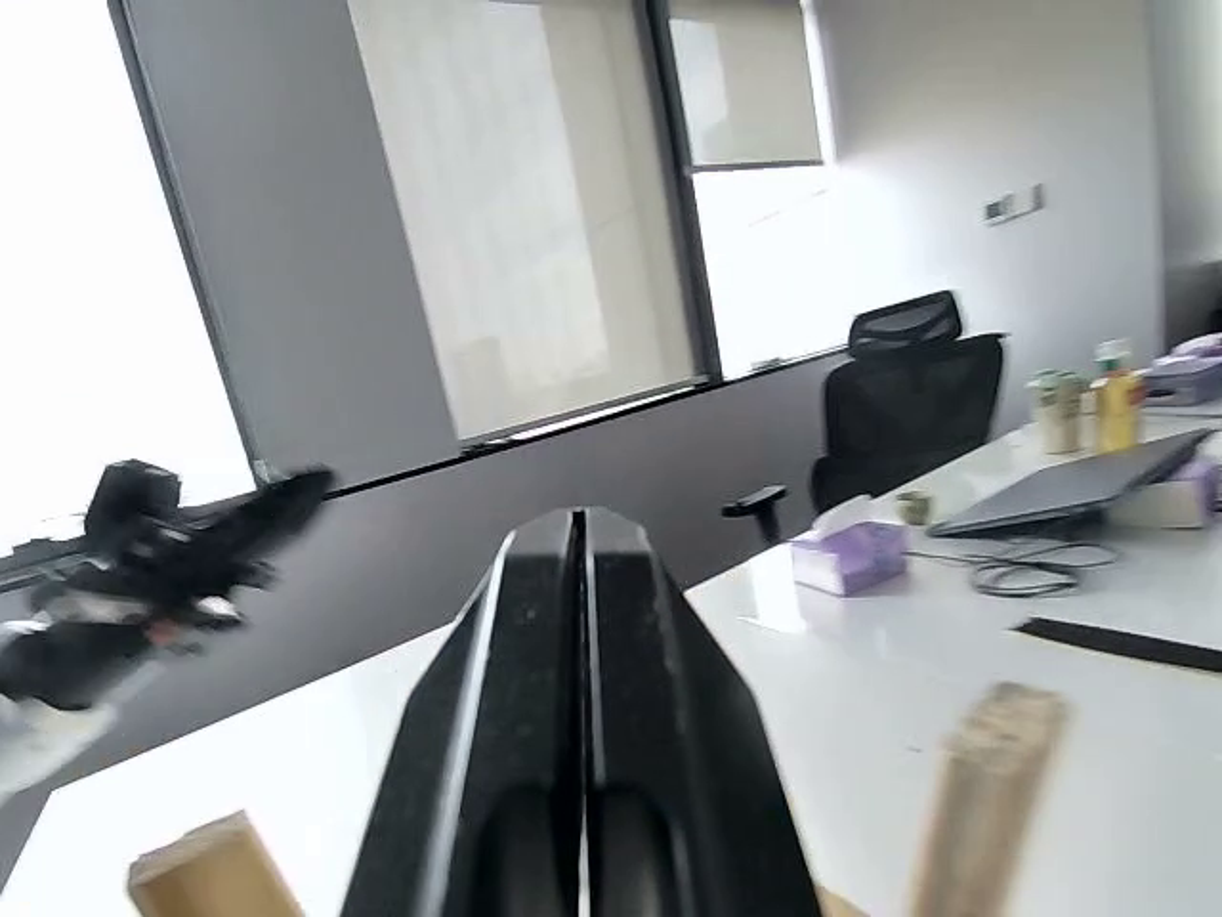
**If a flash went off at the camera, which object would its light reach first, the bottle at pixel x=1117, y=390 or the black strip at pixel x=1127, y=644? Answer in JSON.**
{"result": "the black strip"}

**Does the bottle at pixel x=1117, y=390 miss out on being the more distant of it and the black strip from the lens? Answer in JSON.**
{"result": "no"}

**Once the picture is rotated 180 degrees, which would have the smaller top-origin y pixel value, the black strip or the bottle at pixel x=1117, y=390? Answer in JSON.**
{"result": "the black strip"}

